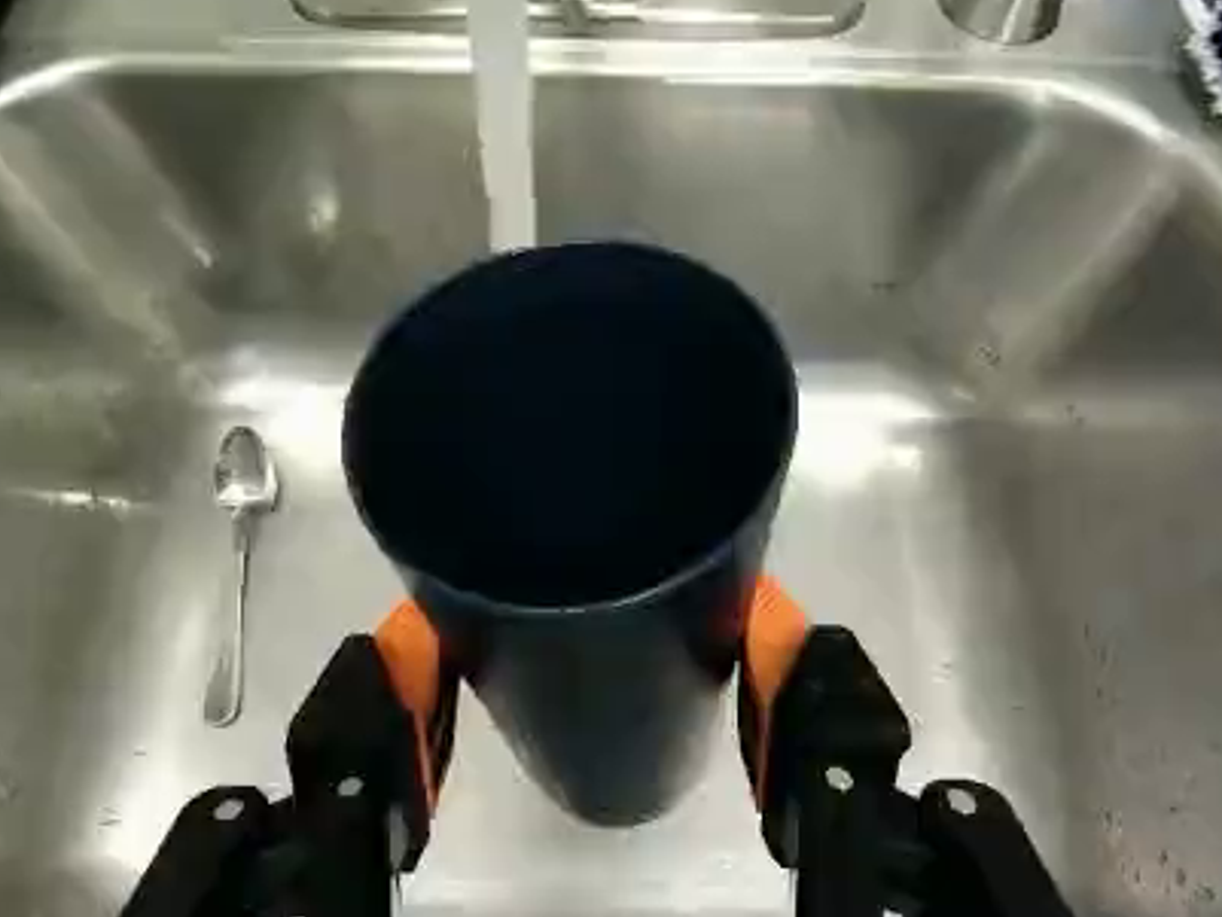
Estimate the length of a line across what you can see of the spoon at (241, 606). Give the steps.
Physical size ≈ 16.9 cm
Edges: (237, 718), (249, 429)
Size in the image = sqrt((249 - 237)^2 + (718 - 429)^2) = 289 px
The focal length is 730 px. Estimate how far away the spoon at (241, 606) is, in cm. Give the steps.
Depth = focal length * physical size / size in the image = 730 * 16.9 / 289 = 42.7 cm
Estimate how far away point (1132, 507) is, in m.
0.339
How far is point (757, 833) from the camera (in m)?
0.380
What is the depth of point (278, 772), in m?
0.394
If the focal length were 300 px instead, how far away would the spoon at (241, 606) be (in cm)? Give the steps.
Depth = focal length * physical size / size in the image = 300 * 16.9 / 289 = 17.5 cm
